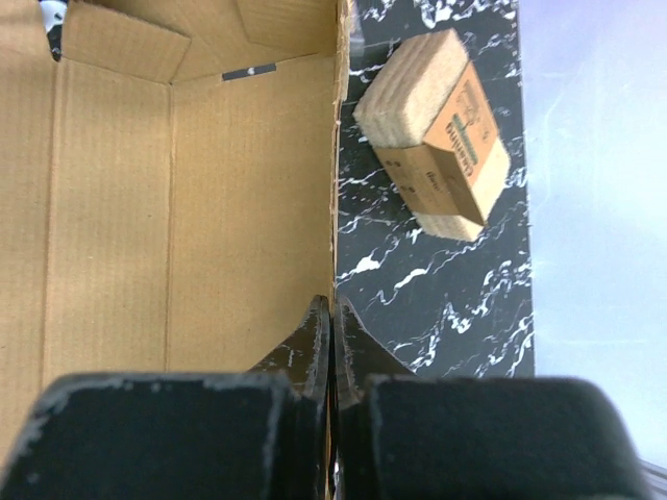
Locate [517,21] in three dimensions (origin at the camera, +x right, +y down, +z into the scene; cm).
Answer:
(22.1, -28.7, 49.6)

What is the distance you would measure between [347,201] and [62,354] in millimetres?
207

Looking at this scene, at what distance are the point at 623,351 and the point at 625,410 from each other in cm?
10.1

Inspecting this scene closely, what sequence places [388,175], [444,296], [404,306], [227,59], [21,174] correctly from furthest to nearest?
1. [444,296]
2. [404,306]
3. [388,175]
4. [227,59]
5. [21,174]

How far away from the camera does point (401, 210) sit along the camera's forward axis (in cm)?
36.5

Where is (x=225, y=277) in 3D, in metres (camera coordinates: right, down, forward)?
(-0.055, 0.011, 0.200)

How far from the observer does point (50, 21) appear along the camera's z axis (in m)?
0.160

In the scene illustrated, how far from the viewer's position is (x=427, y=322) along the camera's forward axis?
1.357 ft

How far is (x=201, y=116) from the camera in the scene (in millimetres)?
201

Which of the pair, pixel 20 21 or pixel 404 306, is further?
pixel 404 306

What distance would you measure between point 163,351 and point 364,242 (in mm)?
178

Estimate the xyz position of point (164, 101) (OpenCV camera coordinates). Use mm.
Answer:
(-85, -75, 199)

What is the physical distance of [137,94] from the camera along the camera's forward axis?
0.189m

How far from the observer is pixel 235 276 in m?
0.199

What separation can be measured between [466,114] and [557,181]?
0.284m

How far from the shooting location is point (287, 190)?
19.1 centimetres

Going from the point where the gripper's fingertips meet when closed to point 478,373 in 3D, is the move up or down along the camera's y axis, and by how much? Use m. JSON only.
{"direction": "down", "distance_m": 0.131}

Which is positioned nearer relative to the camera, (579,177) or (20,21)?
(20,21)

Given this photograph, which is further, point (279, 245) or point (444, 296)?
point (444, 296)

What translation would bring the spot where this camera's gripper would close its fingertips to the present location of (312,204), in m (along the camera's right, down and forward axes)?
(-0.010, -0.042, 0.037)

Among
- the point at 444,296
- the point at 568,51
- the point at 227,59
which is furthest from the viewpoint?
the point at 568,51

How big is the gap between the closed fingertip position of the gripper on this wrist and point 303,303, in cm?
4.1

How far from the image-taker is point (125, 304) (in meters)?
0.190

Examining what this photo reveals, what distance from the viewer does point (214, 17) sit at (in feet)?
0.527

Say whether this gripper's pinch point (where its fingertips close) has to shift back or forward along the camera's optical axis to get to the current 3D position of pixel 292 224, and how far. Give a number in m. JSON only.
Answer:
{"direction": "forward", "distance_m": 0.041}

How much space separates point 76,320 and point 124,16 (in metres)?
0.127

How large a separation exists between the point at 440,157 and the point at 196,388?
0.909 ft
